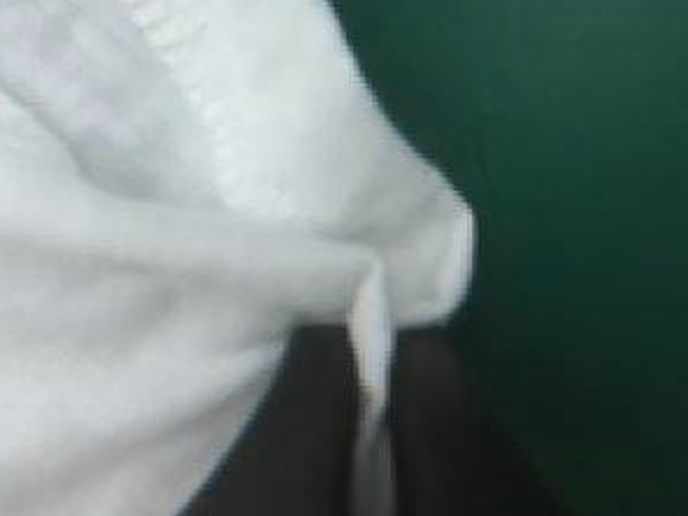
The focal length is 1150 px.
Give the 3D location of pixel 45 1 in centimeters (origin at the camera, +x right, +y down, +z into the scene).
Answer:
(-2.9, -2.5, 10.9)

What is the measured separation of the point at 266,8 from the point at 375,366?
35mm

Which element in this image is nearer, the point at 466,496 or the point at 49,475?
the point at 466,496

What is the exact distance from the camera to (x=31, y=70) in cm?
11.2

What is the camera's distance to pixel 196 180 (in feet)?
0.377

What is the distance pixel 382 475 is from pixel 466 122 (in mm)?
35

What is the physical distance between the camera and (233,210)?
11.5cm

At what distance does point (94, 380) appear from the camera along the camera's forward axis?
0.396ft

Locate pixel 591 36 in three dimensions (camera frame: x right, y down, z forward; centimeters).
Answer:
(2.4, -2.2, 11.0)

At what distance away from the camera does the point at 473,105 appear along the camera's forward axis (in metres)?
0.112

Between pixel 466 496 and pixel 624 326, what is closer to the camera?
pixel 466 496

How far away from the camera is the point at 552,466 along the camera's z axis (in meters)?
0.124

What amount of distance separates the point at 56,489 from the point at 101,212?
0.031m

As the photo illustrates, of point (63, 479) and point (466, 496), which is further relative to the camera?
point (63, 479)

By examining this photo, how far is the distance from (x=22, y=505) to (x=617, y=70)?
7.5 cm

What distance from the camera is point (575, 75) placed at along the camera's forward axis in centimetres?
11.1

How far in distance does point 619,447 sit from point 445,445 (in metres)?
0.037

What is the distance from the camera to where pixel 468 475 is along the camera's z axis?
8.9 centimetres

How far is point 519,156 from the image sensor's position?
113mm

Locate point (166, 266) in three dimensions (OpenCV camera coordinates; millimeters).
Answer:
(-17, 1, 114)
